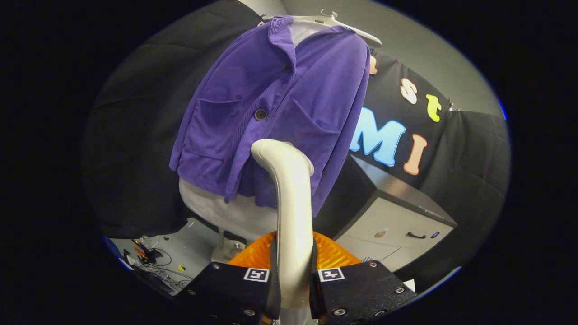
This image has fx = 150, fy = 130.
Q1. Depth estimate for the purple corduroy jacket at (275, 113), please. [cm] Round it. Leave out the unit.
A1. 23

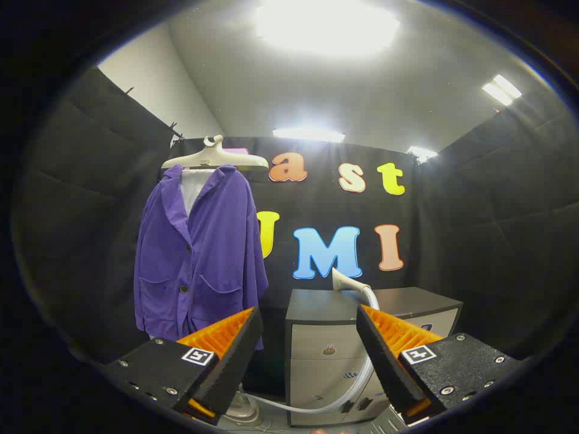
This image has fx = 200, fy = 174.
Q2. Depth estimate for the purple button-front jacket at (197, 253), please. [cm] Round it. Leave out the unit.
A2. 44

